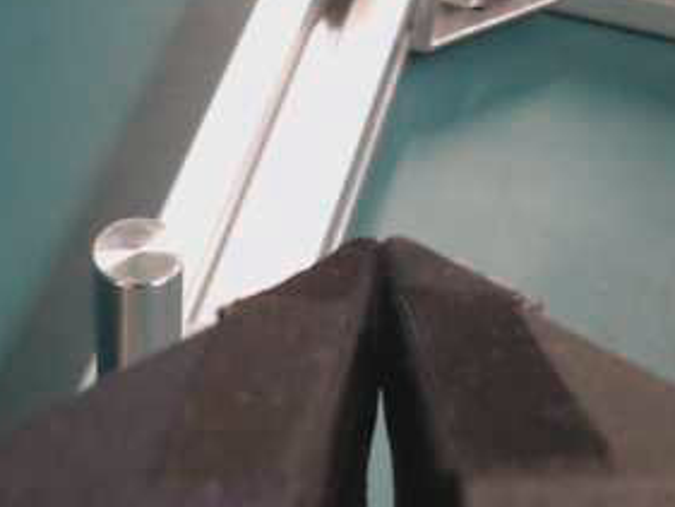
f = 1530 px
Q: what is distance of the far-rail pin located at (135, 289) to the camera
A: Maybe 19.7 cm.
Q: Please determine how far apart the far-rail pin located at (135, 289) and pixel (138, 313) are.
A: It comes to 0.5 cm.
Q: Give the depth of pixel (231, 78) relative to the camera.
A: It's roughly 29.7 cm from the lens.
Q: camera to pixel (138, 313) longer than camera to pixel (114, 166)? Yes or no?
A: no
